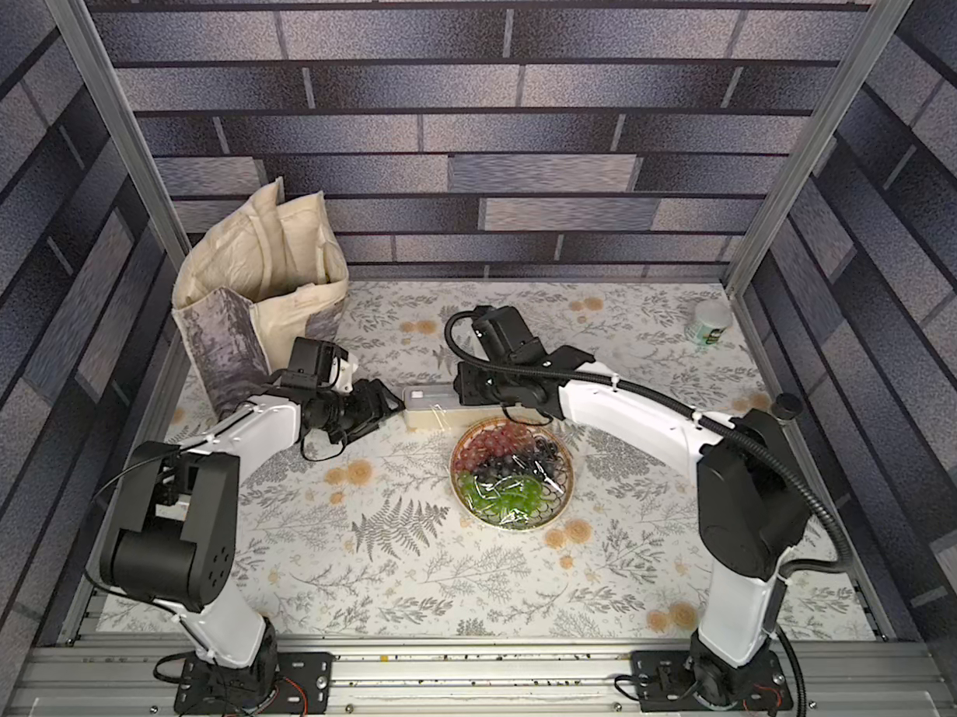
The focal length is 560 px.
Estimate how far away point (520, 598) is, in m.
0.829
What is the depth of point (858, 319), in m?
0.905
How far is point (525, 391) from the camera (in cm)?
66.9
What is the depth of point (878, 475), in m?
0.864
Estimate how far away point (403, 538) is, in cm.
88.3
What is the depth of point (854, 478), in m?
0.911
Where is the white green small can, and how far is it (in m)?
(713, 316), 1.086 m
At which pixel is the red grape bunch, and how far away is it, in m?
(487, 443), 0.931 m
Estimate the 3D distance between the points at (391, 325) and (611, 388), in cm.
63.4
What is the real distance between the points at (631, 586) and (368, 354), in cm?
61.0
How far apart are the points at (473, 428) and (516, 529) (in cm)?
18.5
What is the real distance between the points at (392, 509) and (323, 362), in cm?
28.8
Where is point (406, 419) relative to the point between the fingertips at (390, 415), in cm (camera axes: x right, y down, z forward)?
2.3, 1.5, 5.6
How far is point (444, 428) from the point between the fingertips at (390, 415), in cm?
9.4
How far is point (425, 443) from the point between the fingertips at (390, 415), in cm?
9.6
